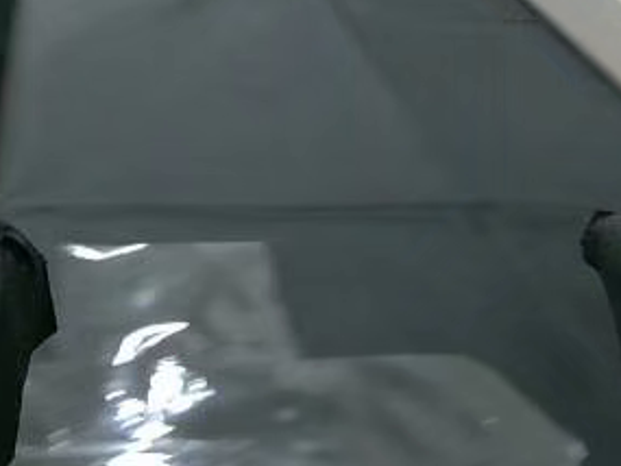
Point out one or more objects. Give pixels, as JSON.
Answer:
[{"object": "crumpled clear plastic bag", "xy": [282, 445]}]

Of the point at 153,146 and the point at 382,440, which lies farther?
the point at 153,146

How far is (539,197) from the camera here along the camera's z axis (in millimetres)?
300

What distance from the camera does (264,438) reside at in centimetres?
18.9

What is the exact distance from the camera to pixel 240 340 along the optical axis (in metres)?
0.21

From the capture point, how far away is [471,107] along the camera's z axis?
36.0 centimetres

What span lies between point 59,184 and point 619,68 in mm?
264

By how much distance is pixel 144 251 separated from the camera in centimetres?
24.2

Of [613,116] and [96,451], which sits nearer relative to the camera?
[96,451]

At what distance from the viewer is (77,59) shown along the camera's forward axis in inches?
13.78

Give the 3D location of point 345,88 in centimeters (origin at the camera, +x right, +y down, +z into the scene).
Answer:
(1.4, -5.8, 36.1)

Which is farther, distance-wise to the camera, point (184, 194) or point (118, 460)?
point (184, 194)

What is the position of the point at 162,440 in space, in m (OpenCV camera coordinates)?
(-0.030, 0.042, 0.184)

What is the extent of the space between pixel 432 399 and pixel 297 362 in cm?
3.1

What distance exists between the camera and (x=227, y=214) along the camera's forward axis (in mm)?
266

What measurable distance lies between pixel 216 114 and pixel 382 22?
0.15m

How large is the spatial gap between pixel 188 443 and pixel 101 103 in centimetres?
16.8

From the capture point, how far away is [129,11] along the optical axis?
0.40 metres
